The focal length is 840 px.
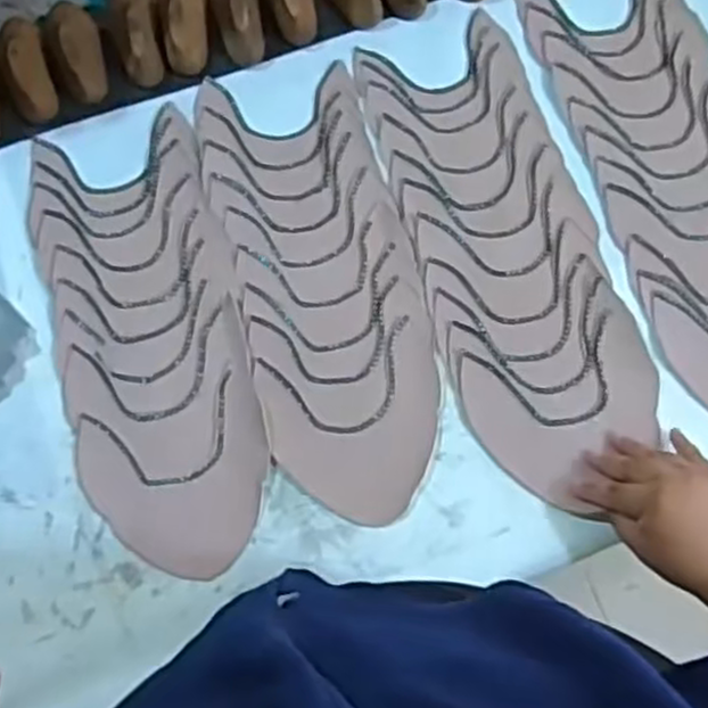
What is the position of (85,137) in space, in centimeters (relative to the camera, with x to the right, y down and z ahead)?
(-27.6, -22.3, 85.8)

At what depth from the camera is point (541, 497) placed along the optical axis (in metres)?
0.693

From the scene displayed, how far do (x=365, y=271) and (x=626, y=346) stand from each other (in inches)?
9.61

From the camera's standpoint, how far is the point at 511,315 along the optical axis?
75.2 cm

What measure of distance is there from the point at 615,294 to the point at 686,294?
0.065 meters

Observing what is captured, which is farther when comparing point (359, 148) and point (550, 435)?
point (359, 148)

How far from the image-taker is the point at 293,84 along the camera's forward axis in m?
0.860

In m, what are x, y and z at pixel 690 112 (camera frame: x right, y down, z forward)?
(0.332, -0.239, 0.811)

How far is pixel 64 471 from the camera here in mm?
733

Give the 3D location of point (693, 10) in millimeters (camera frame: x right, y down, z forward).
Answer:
(357, -360, 856)

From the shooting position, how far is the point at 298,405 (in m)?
0.732

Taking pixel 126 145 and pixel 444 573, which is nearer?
pixel 444 573

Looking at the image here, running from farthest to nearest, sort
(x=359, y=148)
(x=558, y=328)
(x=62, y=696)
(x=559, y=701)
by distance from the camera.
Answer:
(x=359, y=148)
(x=558, y=328)
(x=62, y=696)
(x=559, y=701)

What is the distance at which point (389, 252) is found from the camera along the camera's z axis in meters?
0.784

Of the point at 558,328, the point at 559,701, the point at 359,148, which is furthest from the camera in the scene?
the point at 359,148

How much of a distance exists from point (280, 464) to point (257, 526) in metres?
0.054

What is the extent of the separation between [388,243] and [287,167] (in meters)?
0.132

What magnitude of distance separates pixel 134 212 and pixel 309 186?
6.77 inches

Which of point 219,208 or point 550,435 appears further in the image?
point 219,208

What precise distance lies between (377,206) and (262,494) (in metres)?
0.293

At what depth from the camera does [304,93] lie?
0.854m

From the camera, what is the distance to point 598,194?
789 millimetres

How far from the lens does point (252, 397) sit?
2.429ft
